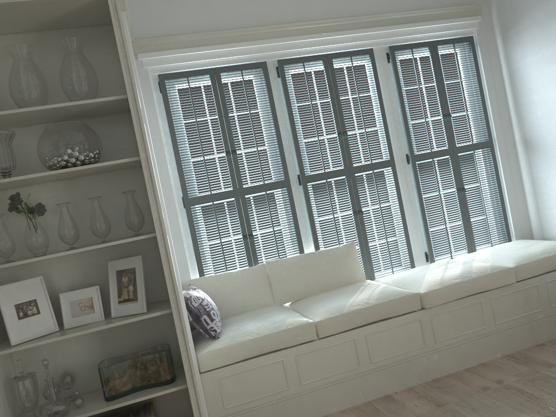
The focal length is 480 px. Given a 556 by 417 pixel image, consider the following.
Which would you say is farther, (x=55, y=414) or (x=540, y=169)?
(x=540, y=169)

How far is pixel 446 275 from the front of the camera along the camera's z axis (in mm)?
3546

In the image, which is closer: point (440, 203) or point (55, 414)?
point (55, 414)

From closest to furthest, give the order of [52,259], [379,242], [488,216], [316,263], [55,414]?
[55,414] < [52,259] < [316,263] < [379,242] < [488,216]

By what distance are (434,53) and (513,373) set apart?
2702 millimetres

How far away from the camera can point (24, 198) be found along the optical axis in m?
2.67

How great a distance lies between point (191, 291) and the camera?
3.24 metres

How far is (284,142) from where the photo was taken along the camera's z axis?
395cm

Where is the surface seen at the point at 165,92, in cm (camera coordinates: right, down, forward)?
(-85, -88, 366)

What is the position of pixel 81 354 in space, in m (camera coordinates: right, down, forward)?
(-1.11, 0.83, 2.72)

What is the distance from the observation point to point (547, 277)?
3614mm

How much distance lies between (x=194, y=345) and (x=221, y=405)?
0.43 metres

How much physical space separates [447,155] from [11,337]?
11.7 ft

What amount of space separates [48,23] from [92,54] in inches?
10.5

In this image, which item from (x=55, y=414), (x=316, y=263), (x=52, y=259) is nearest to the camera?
(x=55, y=414)

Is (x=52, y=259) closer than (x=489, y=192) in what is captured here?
Yes

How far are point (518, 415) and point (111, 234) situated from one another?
2.51 metres

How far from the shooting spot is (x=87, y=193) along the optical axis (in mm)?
2751

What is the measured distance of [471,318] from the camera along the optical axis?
344 cm

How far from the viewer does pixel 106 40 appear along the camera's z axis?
9.19ft

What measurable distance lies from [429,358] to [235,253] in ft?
5.37

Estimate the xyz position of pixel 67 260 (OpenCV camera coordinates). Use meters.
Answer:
(-1.19, 0.29, 2.71)

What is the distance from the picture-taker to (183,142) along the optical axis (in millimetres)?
3751
